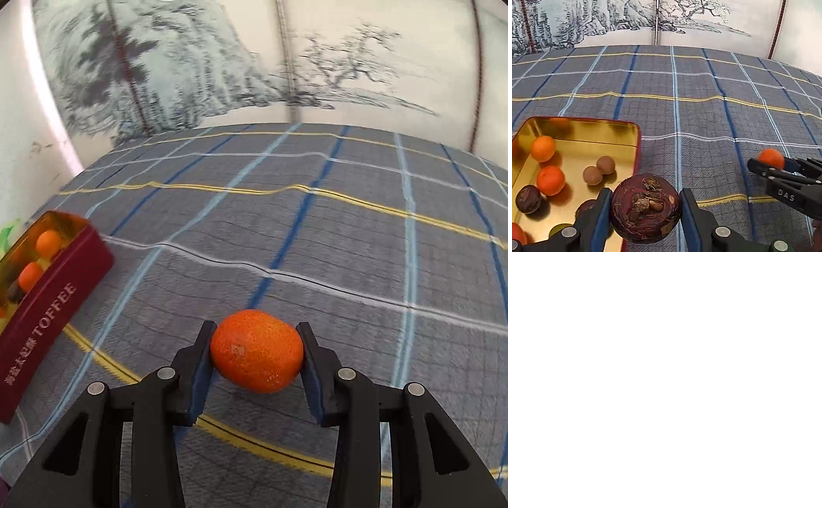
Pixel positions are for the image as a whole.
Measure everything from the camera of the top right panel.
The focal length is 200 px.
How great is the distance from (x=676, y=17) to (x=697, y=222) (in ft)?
2.443

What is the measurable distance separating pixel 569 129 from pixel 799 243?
0.367 m

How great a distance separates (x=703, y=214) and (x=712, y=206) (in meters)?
0.161

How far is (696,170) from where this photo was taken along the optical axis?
27.4 cm

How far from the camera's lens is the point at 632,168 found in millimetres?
268

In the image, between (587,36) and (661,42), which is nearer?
(587,36)

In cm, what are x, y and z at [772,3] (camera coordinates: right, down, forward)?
(42.8, -49.3, 61.2)

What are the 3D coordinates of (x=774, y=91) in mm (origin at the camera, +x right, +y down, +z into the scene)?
(290, -95, 481)

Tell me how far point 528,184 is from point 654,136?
20.3 centimetres

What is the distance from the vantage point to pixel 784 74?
590 mm

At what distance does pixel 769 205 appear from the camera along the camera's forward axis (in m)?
0.239

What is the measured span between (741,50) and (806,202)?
29.35 inches

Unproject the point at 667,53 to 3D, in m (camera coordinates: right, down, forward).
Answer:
(0.003, -0.215, 0.572)

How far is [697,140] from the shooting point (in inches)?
12.44

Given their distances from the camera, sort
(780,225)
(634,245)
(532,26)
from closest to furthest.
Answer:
(634,245)
(780,225)
(532,26)

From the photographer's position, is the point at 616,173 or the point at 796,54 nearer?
the point at 616,173

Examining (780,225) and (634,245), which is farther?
(780,225)

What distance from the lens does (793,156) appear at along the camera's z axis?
31.4 cm

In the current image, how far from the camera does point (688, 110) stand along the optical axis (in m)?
0.373

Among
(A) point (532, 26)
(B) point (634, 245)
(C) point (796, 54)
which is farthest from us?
(C) point (796, 54)

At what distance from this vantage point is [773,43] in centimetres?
73.2

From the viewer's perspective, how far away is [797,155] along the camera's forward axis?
317 mm
